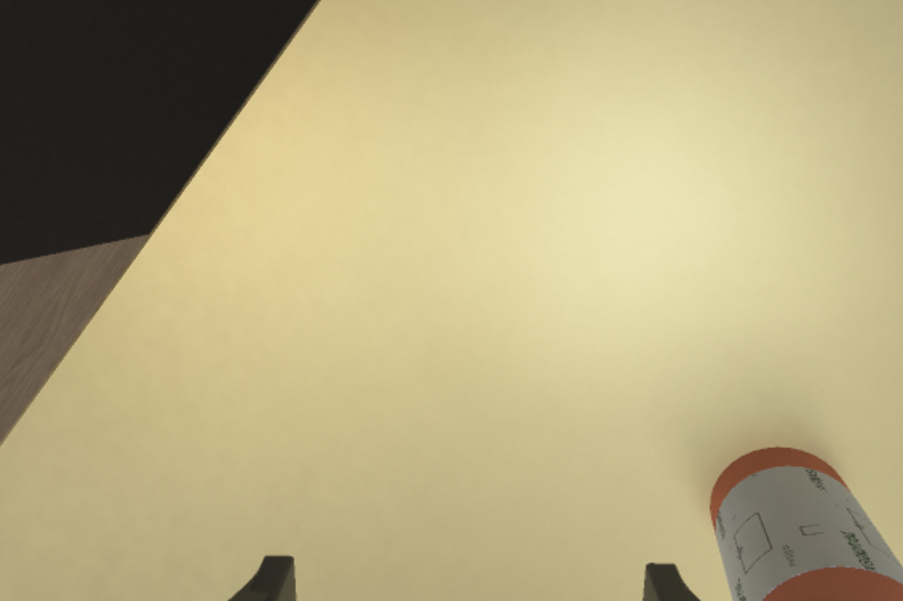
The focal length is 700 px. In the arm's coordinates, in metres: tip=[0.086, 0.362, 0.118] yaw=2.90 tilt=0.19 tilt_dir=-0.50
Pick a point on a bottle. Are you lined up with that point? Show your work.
Bottle: pixel (817, 569)
Spot straight below the gripper: (525, 407)
Error right in the image ≈ 0.082 m
Error up in the image ≈ -0.008 m
Image right, in the arm's axes = (cos(yaw), sin(yaw)) = (cos(2.90), sin(2.90)) = (-0.971, 0.239)
Image up, in the arm's axes = (-sin(yaw), cos(yaw)) = (-0.239, -0.971)
Move = error right × image right + error up × image up = 0.082 × (-0.971, 0.239) + (-0.008) × (-0.239, -0.971) = (-0.078, 0.027) m
New position = tip + move = (0.086, 0.362) + (-0.078, 0.027) = (0.008, 0.389) m
Distance to move = √((-0.078)² + 0.027²) = 0.083 m
Lined up (within 0.02 m)? 0.083 ≥ 0.02, so no
